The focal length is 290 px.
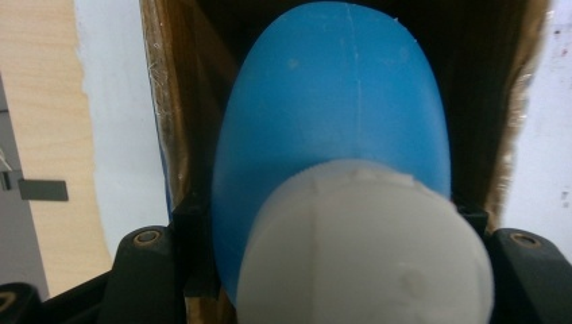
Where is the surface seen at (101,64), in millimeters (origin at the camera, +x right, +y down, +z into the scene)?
(-142, -76, 225)

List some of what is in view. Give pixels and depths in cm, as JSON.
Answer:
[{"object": "blue bottle", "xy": [329, 128], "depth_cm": 7.2}]

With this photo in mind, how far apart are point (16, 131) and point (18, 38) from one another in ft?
0.256

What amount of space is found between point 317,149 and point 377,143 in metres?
0.015

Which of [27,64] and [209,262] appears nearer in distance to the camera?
[209,262]

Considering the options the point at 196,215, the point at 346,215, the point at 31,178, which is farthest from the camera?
the point at 31,178

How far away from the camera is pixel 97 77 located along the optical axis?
22.7 cm

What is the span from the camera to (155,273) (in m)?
0.067

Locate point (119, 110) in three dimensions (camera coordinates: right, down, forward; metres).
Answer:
(-0.134, -0.042, 0.235)

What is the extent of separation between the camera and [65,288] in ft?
0.966

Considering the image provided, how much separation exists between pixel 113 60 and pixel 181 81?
0.184 metres

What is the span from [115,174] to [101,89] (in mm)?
70

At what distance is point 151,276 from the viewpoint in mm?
67

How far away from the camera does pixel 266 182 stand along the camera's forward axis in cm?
7.3

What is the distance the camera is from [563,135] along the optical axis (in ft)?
0.798

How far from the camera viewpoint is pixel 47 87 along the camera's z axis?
24.2cm

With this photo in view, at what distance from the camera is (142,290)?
0.062 m

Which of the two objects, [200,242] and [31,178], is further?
[31,178]
